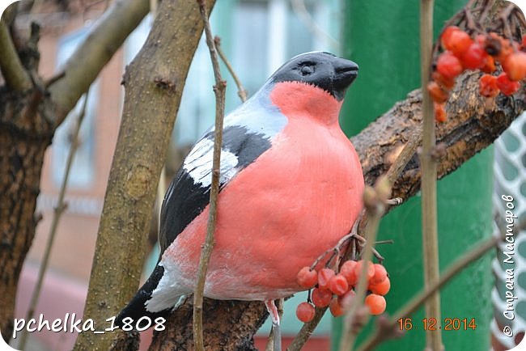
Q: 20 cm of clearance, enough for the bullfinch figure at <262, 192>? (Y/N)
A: Y
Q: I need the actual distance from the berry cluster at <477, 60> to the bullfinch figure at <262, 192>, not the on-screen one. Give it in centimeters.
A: 11.2
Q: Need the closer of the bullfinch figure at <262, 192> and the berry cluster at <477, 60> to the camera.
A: berry cluster
